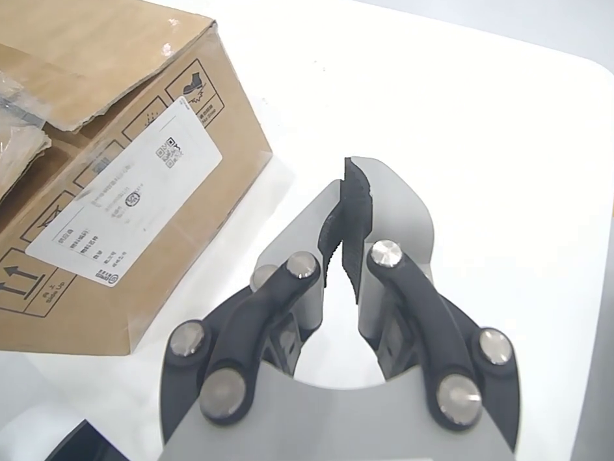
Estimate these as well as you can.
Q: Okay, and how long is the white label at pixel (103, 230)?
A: 5.0 inches
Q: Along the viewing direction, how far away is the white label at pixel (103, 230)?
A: 8.0 inches
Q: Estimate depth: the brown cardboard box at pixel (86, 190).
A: 7.1 inches
